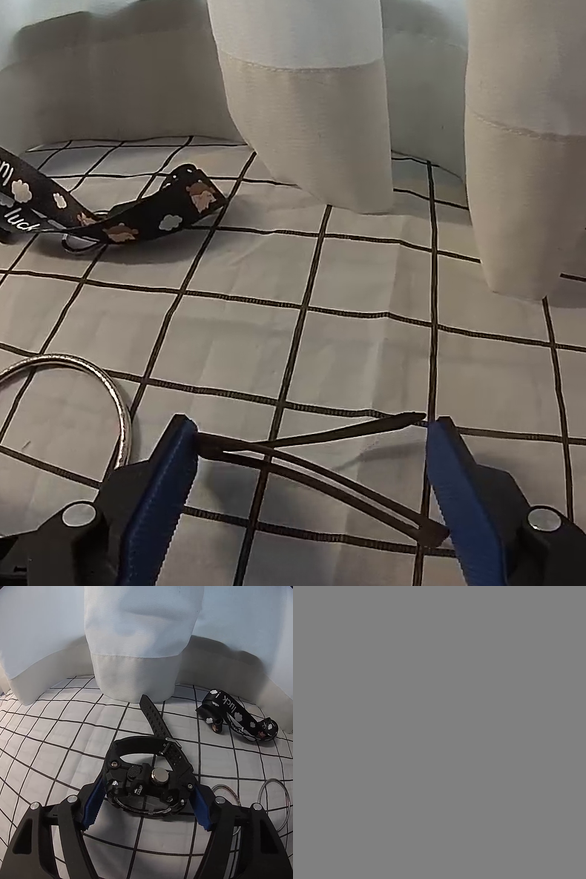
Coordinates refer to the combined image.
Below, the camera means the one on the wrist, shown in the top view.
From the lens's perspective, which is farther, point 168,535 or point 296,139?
point 296,139

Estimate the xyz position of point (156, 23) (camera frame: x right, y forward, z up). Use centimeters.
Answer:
(-7.7, 21.7, 15.2)

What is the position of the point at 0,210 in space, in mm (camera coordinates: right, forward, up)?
(-147, 193, 43)

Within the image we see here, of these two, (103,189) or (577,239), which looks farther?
(103,189)

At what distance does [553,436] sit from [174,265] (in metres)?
0.157

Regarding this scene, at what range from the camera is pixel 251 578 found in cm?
10.3

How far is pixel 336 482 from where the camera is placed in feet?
0.397

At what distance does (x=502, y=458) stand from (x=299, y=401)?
0.218 ft

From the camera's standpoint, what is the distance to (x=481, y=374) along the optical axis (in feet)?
0.473

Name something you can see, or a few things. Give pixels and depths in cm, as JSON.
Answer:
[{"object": "thin dark hairpin", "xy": [322, 475], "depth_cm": 12.3}, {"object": "white curtains", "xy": [294, 39], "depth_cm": 14.7}]

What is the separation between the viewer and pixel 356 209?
0.201m

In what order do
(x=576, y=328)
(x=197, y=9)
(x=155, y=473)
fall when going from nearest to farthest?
(x=155, y=473)
(x=576, y=328)
(x=197, y=9)

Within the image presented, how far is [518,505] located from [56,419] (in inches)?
5.53

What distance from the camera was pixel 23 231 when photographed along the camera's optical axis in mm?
209

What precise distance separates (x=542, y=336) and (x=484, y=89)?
0.092 m

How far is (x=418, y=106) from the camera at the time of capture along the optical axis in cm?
22.1

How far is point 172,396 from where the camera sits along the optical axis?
14.3cm

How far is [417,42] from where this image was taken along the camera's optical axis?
19.9 cm
